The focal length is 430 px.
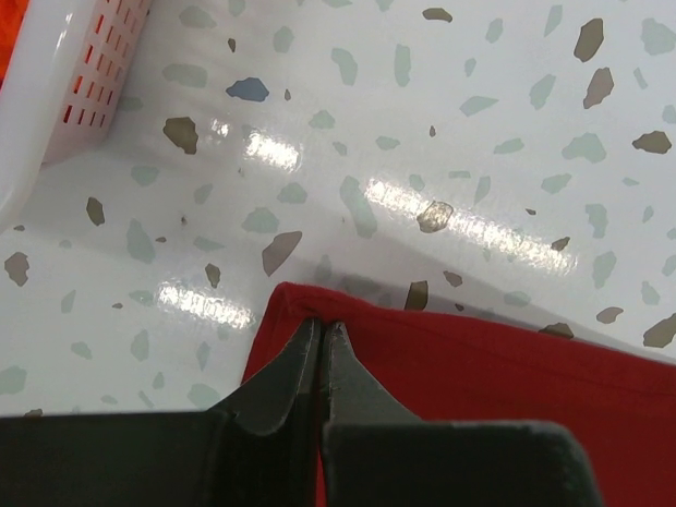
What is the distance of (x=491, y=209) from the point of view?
0.698 ft

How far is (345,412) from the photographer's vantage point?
0.242 ft

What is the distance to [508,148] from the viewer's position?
0.684 feet

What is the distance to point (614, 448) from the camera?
0.235 metres

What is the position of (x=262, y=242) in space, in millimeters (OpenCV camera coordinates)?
(-38, -5, 215)

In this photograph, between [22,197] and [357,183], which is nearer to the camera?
[22,197]

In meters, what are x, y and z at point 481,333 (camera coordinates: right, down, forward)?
(0.074, 0.041, 0.217)

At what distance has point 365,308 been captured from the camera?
213 millimetres

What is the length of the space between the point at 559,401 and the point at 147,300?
0.744ft

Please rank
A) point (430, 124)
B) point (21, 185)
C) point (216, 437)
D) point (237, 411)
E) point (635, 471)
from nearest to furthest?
point (216, 437), point (237, 411), point (21, 185), point (430, 124), point (635, 471)

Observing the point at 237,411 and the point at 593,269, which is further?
the point at 593,269

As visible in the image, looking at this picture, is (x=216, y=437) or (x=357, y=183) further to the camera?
(x=357, y=183)

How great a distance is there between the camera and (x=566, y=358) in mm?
220

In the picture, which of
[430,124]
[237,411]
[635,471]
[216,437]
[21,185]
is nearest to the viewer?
[216,437]

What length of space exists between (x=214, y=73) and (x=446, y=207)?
130mm

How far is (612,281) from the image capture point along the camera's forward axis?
0.218 m

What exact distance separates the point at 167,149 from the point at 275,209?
60 millimetres

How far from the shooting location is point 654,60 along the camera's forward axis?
0.666 feet

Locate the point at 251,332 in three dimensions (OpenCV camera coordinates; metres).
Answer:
(-0.045, 0.041, 0.221)

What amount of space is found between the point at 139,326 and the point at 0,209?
0.411 feet

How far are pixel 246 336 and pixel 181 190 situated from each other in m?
0.081

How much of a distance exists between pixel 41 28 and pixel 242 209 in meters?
0.117

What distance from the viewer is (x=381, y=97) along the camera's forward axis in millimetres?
205
